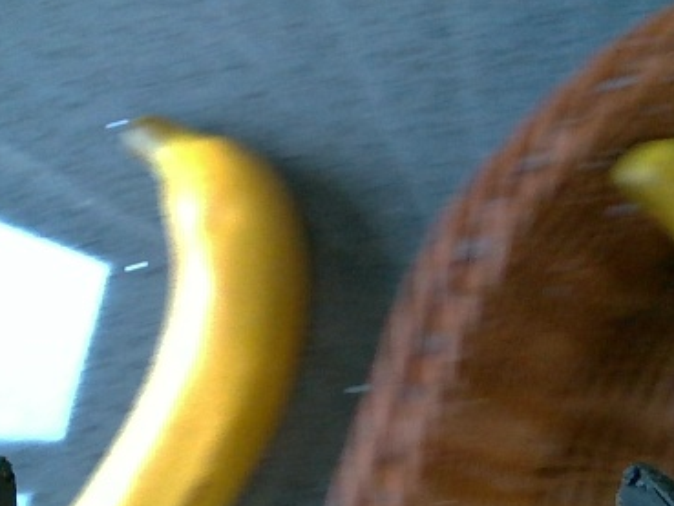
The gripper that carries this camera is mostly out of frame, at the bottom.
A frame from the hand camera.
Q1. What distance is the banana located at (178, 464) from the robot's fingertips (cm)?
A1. 12cm

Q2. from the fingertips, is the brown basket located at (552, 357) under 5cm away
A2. no

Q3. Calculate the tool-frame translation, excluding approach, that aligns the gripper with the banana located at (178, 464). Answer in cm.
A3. left: 3cm and down: 7cm

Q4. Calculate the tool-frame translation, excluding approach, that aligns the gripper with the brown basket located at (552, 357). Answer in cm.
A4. right: 7cm and down: 3cm

